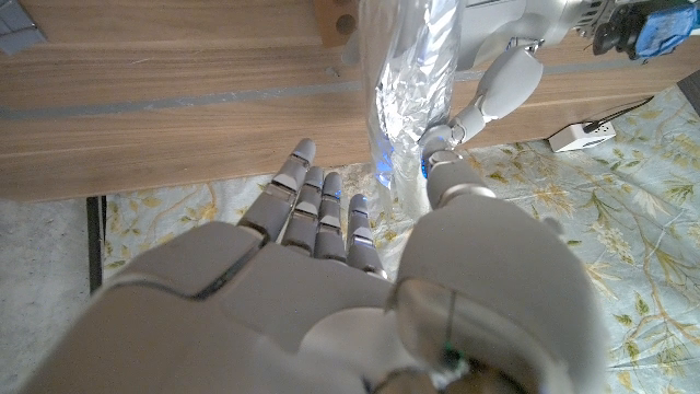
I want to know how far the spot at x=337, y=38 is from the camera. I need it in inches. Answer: 10.1 inches
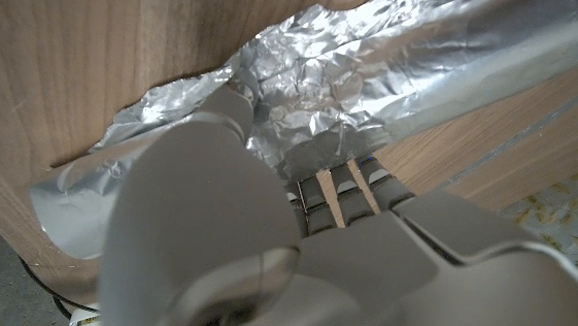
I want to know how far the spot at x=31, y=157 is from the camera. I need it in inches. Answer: 6.4 inches
